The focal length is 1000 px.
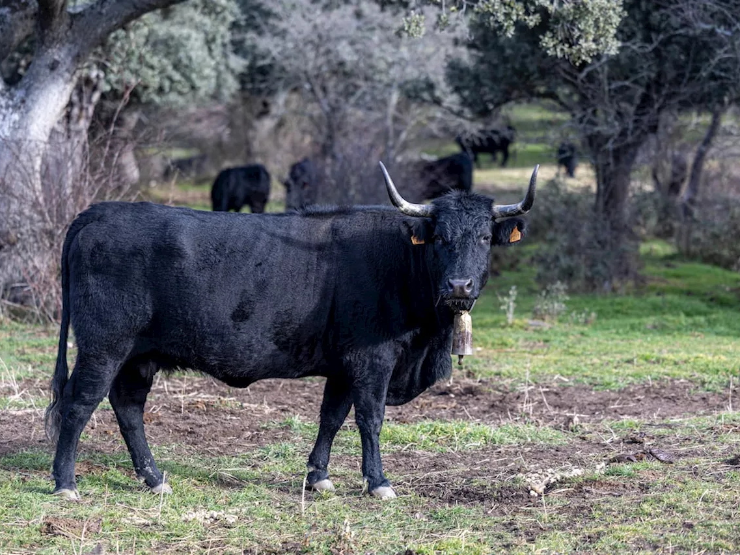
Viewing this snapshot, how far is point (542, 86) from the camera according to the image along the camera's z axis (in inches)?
631

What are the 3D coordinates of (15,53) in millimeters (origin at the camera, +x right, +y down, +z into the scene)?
(-7090, -4485, 20141)

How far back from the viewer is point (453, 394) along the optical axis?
9152 mm

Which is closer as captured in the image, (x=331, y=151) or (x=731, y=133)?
(x=731, y=133)

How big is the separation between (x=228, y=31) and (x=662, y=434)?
20.3 meters

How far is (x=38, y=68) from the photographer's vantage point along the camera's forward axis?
41.4 ft

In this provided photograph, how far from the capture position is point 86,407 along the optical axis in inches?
244

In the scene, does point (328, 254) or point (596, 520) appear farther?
point (328, 254)

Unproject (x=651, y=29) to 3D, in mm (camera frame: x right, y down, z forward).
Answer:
(4135, -3639, 14595)

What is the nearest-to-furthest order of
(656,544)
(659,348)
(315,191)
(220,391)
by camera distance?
(656,544) → (220,391) → (659,348) → (315,191)

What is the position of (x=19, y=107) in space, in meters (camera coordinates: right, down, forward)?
(-4.41, -2.15, 12.66)

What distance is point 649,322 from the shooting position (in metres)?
13.0

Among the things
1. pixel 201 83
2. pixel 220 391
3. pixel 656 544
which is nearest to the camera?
pixel 656 544

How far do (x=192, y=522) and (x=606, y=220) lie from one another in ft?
37.3

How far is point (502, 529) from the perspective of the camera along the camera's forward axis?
5.47 metres

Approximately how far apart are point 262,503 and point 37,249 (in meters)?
7.32

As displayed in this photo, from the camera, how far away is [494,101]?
16311 millimetres

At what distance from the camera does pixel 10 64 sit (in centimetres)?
2077

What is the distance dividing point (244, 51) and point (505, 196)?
8327 mm

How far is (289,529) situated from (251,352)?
3.97ft

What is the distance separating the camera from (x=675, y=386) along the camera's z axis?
9.26 metres

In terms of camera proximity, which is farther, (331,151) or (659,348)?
(331,151)

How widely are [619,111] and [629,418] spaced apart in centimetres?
800
